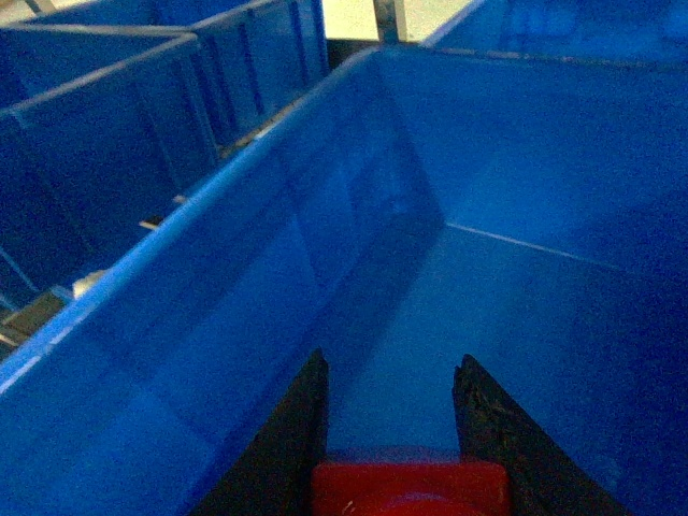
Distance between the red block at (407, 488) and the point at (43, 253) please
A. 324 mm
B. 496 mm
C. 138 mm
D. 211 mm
B. 496 mm
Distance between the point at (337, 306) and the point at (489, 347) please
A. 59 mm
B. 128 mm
B. 128 mm
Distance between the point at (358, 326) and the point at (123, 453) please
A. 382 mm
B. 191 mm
B. 191 mm
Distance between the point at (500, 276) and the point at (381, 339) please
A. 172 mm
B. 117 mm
B. 117 mm
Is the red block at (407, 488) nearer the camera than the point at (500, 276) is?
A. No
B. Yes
B. Yes
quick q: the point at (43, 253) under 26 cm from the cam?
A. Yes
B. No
B. No
